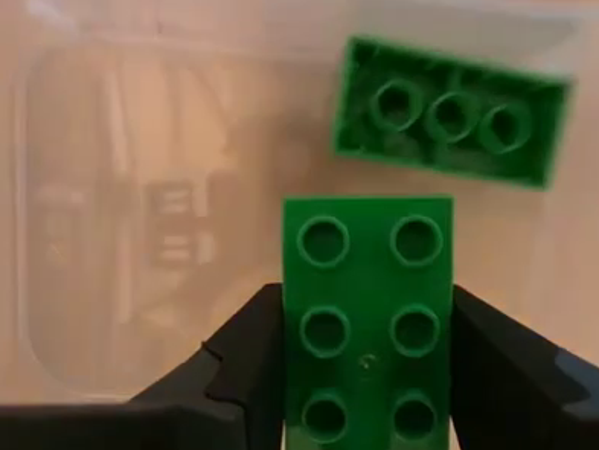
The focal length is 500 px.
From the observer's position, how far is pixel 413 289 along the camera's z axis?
9.1 cm

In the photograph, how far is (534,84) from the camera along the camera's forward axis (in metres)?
0.14

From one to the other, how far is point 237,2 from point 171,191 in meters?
0.07

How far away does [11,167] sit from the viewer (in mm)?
165

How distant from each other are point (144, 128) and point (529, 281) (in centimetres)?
15.0

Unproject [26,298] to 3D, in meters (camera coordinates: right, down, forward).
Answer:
(-0.094, 0.025, 0.172)

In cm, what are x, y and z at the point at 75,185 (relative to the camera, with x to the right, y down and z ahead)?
(-7.5, -1.3, 16.7)

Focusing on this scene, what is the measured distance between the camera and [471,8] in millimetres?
168

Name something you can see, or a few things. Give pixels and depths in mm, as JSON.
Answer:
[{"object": "green block", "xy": [368, 299], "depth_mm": 92}]

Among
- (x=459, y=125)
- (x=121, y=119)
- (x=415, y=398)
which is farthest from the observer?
(x=121, y=119)

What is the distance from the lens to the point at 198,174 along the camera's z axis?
6.66 inches

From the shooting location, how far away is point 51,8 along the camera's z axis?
6.21 inches

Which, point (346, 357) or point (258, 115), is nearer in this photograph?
point (346, 357)

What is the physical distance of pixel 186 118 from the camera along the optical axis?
0.545 ft

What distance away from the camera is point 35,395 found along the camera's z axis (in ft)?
0.58

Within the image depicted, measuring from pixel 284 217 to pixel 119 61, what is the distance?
104mm

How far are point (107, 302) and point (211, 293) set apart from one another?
0.04 meters
